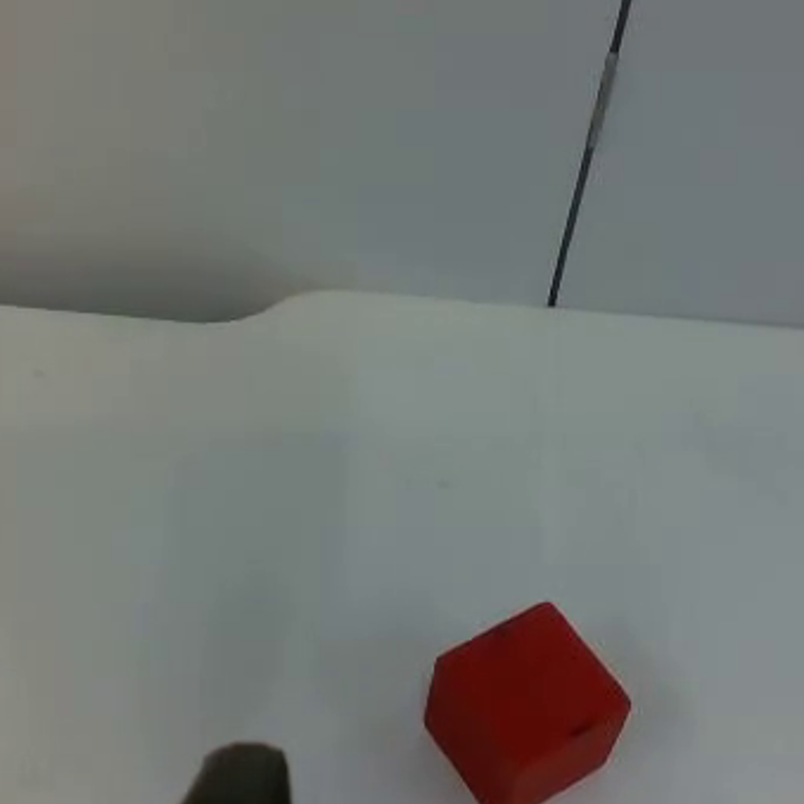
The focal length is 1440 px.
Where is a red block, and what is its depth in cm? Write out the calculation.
Position in the image: (530, 710)
Opposite edges: (452, 760), (594, 658)
Size in the image = sqrt((594 - 452)**2 + (760 - 658)**2) = 175 px
True size ~ 6.6 cm
Depth = focal length * true size / size in the image = 1440 * 6.6 / 175 = 54.3 cm
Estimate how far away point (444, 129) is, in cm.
61.9
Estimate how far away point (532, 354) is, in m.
0.69
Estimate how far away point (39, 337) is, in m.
0.67
